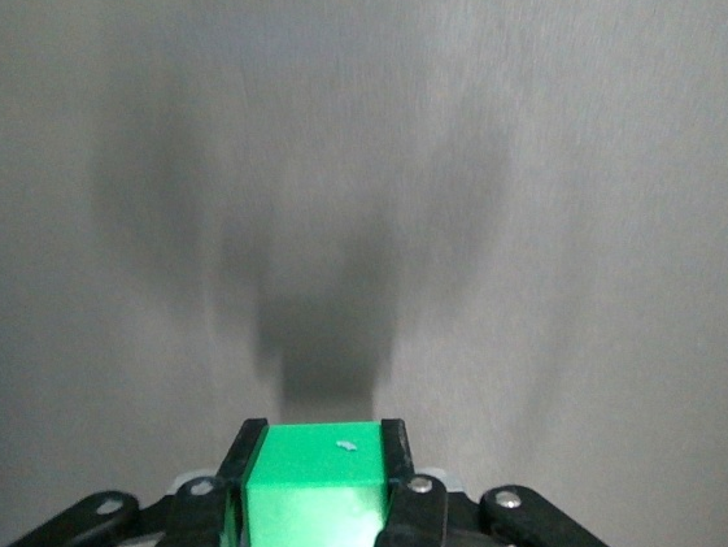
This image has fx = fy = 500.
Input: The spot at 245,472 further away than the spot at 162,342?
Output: Nope.
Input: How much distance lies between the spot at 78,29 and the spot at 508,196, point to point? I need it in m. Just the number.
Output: 0.155
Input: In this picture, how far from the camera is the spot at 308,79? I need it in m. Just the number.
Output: 0.168
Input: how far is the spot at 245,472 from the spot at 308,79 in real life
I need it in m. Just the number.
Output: 0.122
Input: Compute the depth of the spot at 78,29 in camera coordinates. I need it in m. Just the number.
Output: 0.167
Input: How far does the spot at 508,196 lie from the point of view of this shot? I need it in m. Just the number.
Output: 0.172
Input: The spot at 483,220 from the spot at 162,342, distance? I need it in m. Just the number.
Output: 0.124
